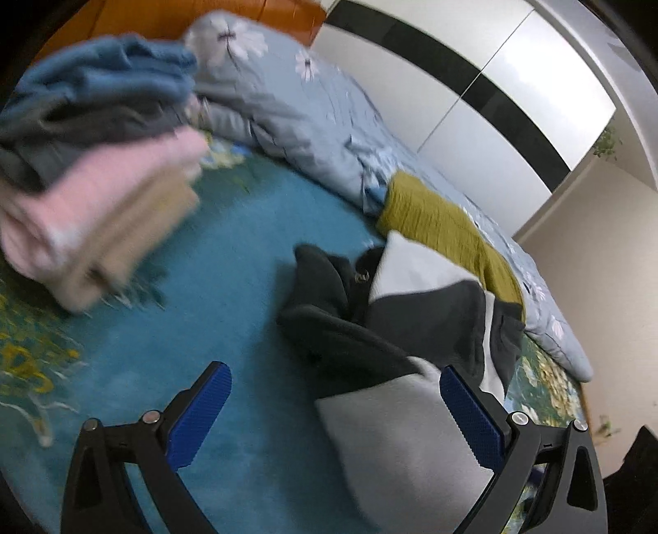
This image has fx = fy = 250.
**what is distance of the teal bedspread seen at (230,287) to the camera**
23.4 cm

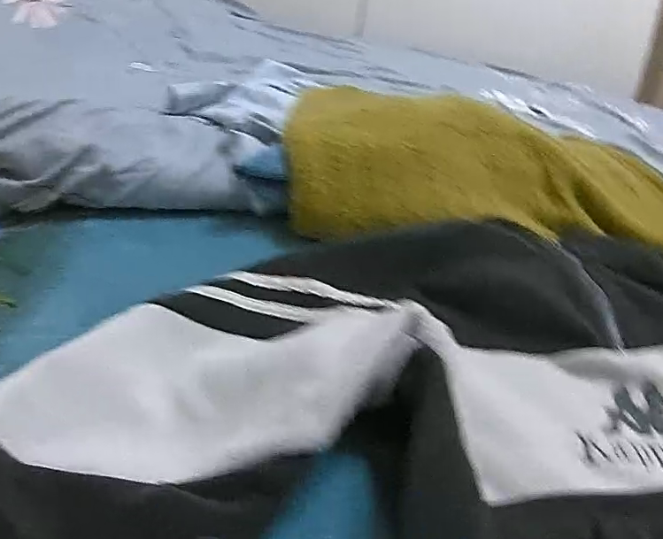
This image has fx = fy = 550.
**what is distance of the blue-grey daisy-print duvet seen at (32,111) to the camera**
47.2 cm

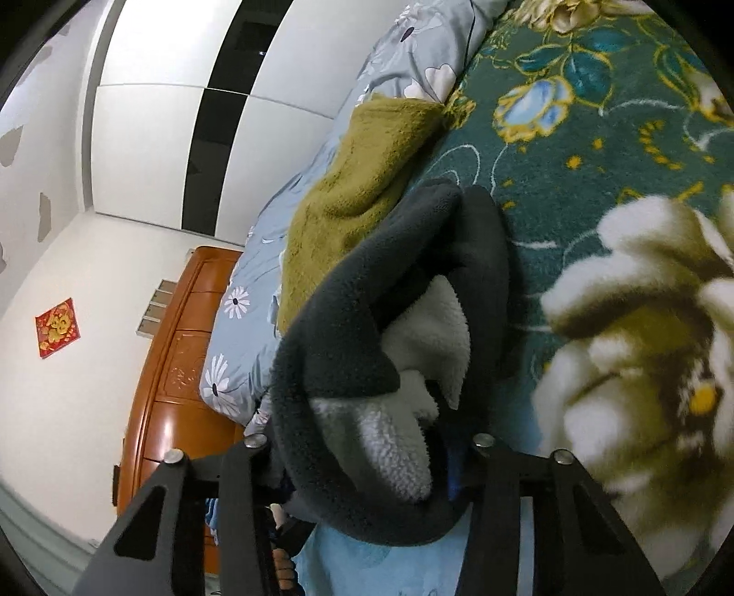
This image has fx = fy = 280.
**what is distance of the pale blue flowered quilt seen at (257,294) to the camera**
102.3 cm

